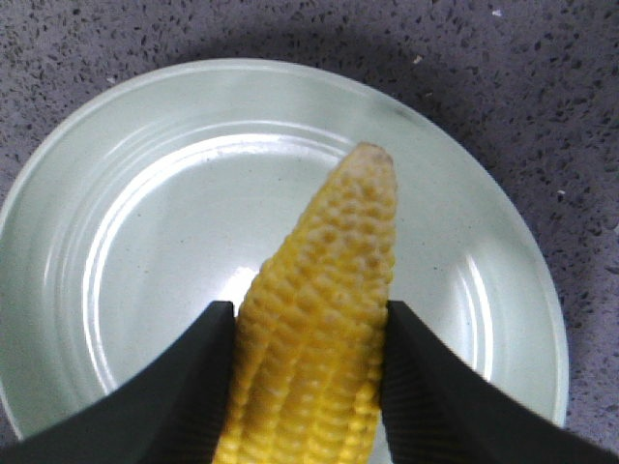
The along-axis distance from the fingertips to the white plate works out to 2 in.
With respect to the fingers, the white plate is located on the left.
